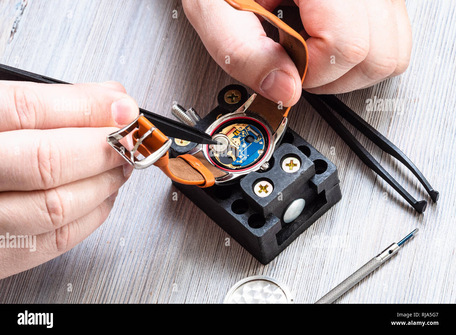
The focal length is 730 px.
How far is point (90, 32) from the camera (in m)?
0.39
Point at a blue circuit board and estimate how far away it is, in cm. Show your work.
Location: (242, 145)
Endpoints: (229, 167), (253, 125)
Apparent span = √((253 - 229)² + (167 - 125)²) = 48 px
Real span ≈ 2.2 cm
Depth = focal length · real span / apparent span = 730 · 2.2 / 48 = 33.5 cm
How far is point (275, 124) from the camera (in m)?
0.33
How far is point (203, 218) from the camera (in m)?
0.34
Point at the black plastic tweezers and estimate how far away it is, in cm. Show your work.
Location: (372, 137)
Endpoints: (303, 90), (435, 201)
Apparent span = √((435 - 303)² + (201 - 90)²) = 172 px
Real span ≈ 8.3 cm
Depth = focal length · real span / apparent span = 730 · 8.3 / 172 = 35.2 cm
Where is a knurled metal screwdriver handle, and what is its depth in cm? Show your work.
Location: (359, 274)
Endpoints: (316, 303), (398, 245)
Apparent span = √((398 - 316)² + (303 - 245)²) = 100 px
Real span ≈ 4.5 cm
Depth = focal length · real span / apparent span = 730 · 4.5 / 100 = 32.9 cm
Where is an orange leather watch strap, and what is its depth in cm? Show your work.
Location: (173, 165)
Endpoints: (134, 130), (211, 185)
Apparent span = √((211 - 134)² + (185 - 130)²) = 95 px
Real span ≈ 4.0 cm
Depth = focal length · real span / apparent span = 730 · 4.0 / 95 = 30.7 cm
